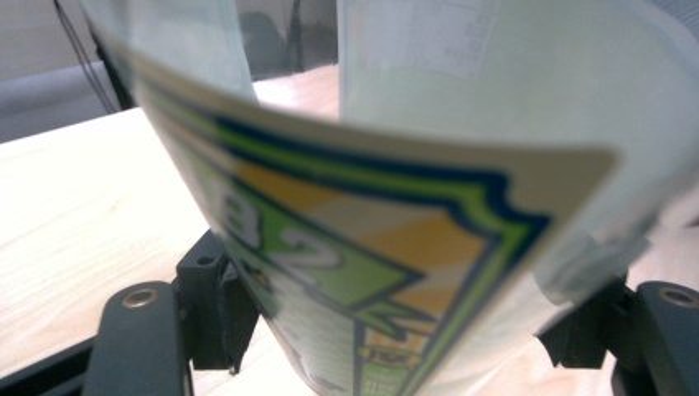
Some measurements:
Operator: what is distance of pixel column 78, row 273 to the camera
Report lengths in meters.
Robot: 0.20 meters.
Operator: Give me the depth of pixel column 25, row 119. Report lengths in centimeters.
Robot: 125 centimeters.
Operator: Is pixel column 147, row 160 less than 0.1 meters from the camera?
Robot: No.
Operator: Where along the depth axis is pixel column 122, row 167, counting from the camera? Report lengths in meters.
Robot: 0.26 meters.
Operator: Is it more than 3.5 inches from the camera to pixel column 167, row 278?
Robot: Yes.
